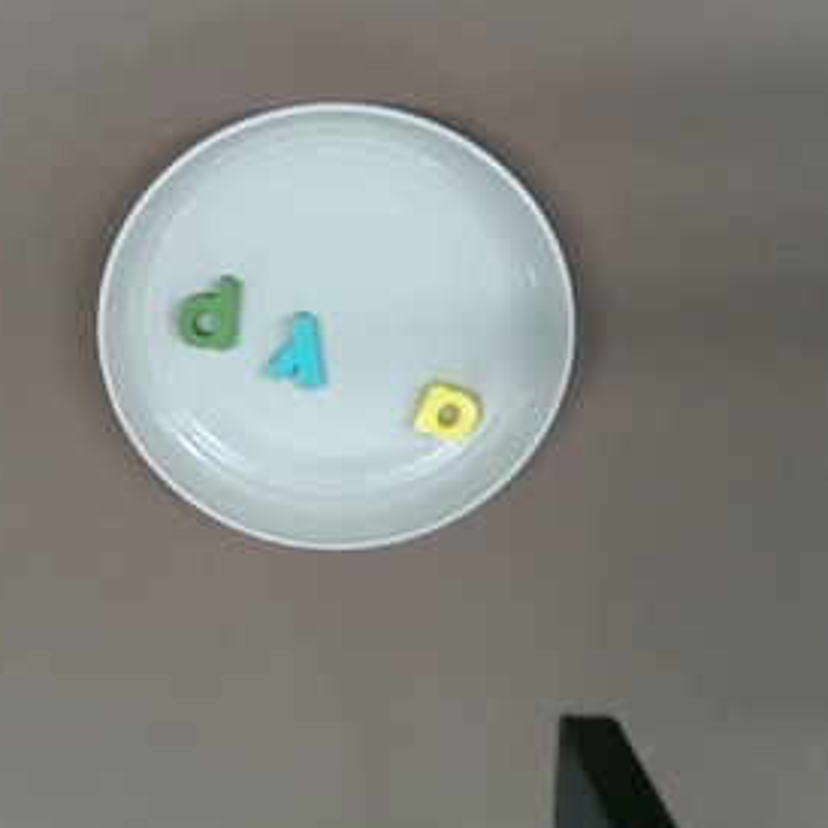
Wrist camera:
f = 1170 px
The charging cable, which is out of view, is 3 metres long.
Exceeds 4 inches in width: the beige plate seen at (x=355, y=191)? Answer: yep
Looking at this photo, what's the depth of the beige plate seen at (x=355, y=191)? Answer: The camera is 19.2 inches from the beige plate seen at (x=355, y=191).
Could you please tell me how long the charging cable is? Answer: The charging cable is 3 metres long.
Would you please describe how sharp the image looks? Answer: Slightly soft and blurry
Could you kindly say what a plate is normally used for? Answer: Serving or holding food
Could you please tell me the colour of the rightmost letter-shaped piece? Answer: The rightmost letter-shaped piece is yellow.
